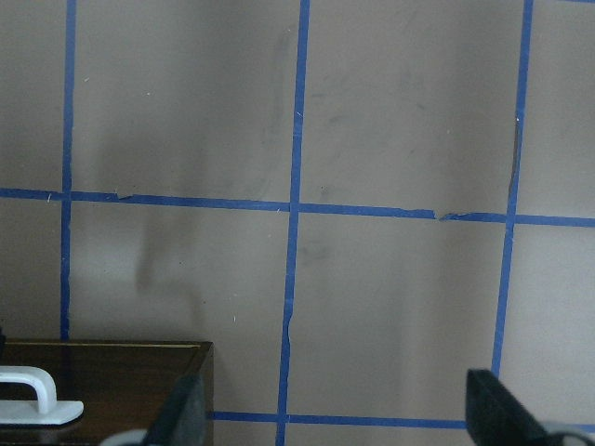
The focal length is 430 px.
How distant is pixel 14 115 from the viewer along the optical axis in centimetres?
44.9

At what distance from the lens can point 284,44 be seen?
0.448m

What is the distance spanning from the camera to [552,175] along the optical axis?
18.37 inches

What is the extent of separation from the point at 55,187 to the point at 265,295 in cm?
25.1

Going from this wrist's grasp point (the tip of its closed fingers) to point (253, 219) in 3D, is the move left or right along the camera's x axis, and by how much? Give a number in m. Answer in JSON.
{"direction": "left", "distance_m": 0.061}

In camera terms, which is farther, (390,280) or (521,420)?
(390,280)

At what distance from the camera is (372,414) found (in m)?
0.487

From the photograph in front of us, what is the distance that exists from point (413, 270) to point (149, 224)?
11.43 inches

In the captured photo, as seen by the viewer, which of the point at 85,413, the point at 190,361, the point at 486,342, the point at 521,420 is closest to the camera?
the point at 521,420

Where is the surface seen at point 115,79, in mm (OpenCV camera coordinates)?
(-190, -151, 448)

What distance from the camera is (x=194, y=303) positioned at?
18.55 inches

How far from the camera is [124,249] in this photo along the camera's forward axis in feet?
1.523

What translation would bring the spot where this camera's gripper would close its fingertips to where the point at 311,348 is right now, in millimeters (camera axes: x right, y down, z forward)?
(2, 80, 318)

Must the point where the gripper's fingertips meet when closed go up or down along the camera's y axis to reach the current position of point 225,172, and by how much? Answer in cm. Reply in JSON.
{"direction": "up", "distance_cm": 11.3}

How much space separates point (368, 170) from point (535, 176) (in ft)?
0.594

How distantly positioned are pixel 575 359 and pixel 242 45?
0.504 metres

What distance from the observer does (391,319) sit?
478mm

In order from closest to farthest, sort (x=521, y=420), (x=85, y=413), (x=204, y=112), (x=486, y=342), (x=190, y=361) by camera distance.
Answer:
(x=521, y=420) < (x=85, y=413) < (x=190, y=361) < (x=204, y=112) < (x=486, y=342)

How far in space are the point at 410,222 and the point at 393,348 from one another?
0.466 feet

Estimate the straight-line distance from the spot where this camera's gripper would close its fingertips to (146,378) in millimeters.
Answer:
286

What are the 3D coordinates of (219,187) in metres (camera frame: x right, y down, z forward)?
(-0.084, -0.040, 0.460)

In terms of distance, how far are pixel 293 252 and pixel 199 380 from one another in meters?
0.328

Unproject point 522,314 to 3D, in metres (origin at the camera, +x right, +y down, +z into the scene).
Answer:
(0.249, 0.100, 0.480)

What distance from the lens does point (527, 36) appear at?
0.453 meters

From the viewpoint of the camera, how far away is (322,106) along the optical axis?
0.455 m

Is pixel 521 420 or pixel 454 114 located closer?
pixel 521 420
